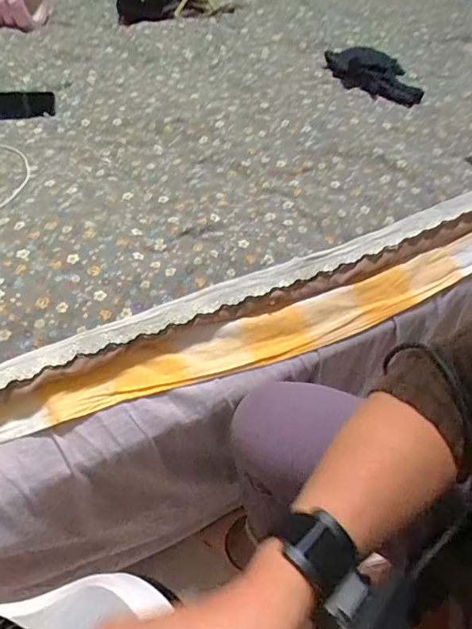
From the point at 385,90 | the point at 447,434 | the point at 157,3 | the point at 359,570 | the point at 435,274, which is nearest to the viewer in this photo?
the point at 359,570

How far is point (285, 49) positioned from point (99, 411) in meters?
0.743

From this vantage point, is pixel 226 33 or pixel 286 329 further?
pixel 226 33

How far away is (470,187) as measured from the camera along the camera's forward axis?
2.083 ft

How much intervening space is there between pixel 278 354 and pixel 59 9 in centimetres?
97.3

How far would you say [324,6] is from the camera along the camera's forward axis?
3.267ft

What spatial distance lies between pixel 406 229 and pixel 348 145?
15.3 cm

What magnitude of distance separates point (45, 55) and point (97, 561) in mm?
852

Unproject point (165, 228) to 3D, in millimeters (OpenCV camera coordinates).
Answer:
(-86, -105, 562)

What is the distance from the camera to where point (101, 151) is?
66.0 centimetres

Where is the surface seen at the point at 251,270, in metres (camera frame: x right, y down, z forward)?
(0.018, -0.050, 0.534)

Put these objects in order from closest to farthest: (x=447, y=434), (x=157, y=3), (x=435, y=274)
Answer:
1. (x=447, y=434)
2. (x=435, y=274)
3. (x=157, y=3)

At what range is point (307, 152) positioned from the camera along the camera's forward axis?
2.121ft

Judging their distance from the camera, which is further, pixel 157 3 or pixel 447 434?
pixel 157 3

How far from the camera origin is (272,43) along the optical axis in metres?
0.861

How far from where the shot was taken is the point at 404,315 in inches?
23.75

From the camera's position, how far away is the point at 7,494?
17.46 inches

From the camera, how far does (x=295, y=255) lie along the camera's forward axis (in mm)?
555

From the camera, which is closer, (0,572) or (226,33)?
(0,572)

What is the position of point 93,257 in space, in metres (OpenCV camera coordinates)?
(-0.155, -0.062, 0.498)

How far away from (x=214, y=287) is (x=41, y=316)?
183 mm

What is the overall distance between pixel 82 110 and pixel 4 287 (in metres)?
0.406

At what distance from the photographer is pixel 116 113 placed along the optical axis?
713 mm
